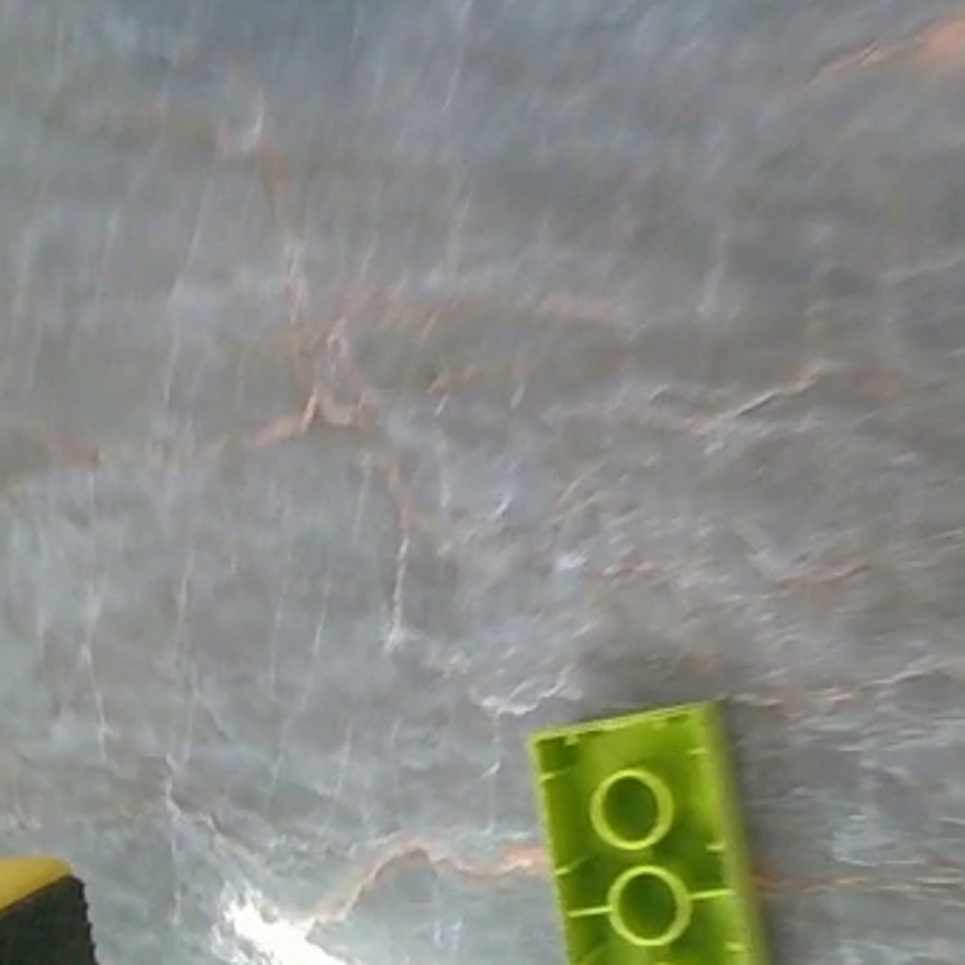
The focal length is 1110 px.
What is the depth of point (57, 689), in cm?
24.2
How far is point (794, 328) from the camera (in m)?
0.22
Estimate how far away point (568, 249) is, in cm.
23.0
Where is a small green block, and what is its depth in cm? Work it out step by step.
Pixel: (664, 949)
Edge pixels: (563, 927), (755, 896)
Span in pixels = sqrt((755 - 563)^2 + (927 - 896)^2) = 194 px
Real span ≈ 3.3 cm
Depth = focal length * real span / span in pixels = 1110 * 3.3 / 194 = 18.9 cm
